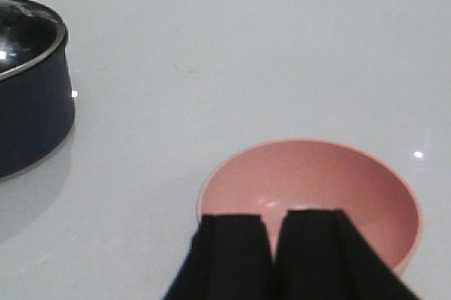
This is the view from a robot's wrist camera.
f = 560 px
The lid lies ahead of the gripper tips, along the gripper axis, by 333 mm.
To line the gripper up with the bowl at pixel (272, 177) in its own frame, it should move 4 mm right and 119 mm down.
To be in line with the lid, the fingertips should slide 206 mm left.
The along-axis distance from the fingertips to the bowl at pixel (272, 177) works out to 255 mm.
